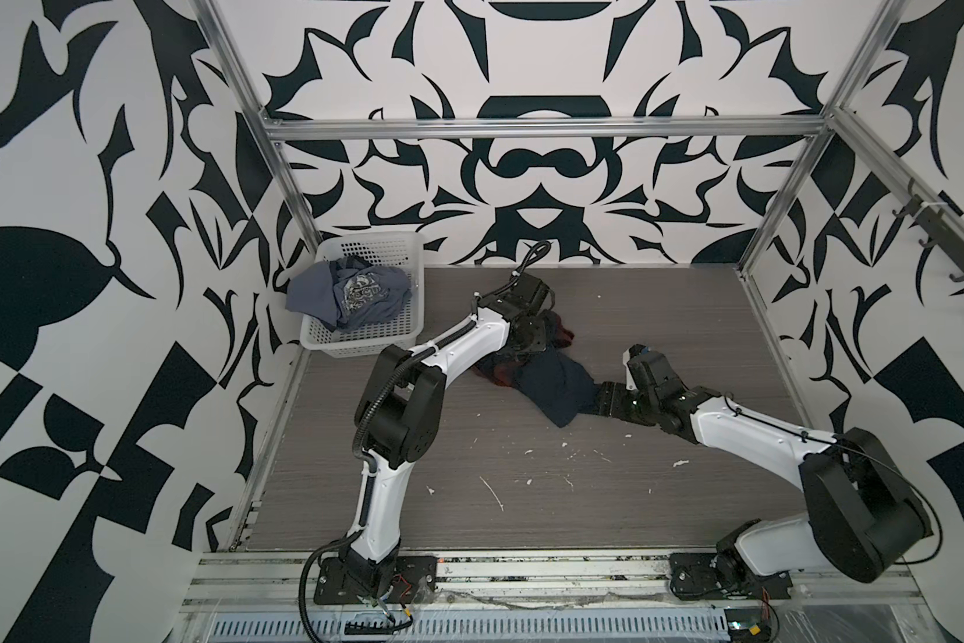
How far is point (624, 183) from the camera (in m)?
1.09
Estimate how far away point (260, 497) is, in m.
0.86
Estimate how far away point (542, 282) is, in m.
0.80
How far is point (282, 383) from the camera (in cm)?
105.5
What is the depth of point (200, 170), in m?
0.79
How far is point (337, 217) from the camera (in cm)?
115.0
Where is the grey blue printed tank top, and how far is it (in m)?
(352, 293), 1.071 m
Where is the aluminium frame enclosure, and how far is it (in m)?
(270, 129), 0.941 m
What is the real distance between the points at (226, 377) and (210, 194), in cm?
34.8
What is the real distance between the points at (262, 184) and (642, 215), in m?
0.92
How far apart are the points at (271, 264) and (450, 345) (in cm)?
64.5
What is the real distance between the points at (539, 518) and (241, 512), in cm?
59.0
